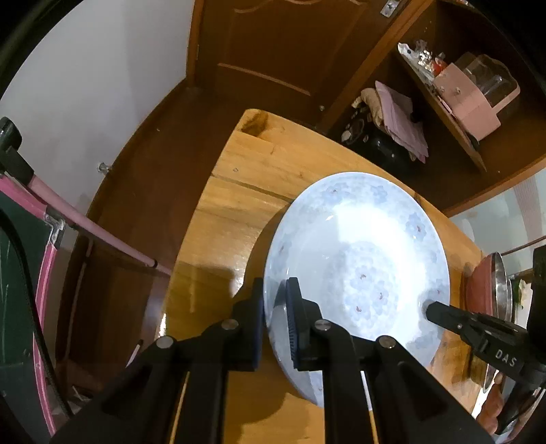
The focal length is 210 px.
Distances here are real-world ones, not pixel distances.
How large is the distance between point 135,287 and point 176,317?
28.11 inches

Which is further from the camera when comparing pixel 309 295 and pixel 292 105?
pixel 292 105

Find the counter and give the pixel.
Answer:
(239,191)

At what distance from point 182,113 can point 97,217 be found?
680mm

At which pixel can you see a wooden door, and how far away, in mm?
[273, 51], 752 mm

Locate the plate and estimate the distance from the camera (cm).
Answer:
(358, 266), 15.2 cm

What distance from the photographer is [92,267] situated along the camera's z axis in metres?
0.604

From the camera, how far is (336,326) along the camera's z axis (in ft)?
0.243

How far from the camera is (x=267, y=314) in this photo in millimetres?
99

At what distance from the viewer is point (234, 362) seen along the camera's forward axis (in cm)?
6.3

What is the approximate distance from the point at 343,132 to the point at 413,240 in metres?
1.001

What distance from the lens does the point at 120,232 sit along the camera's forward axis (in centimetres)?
68.3

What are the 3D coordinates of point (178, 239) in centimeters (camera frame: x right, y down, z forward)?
(-35.8, 2.7, 75.4)

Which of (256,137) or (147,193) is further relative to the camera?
(147,193)

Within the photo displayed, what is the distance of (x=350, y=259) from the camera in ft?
0.500

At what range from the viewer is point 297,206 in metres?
0.133

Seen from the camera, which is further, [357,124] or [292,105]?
[292,105]

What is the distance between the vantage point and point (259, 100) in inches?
42.03

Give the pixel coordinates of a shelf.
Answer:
(454, 113)

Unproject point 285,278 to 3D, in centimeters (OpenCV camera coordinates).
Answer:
(0.9, 2.8, 12.8)

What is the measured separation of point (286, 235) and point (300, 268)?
2.5 cm
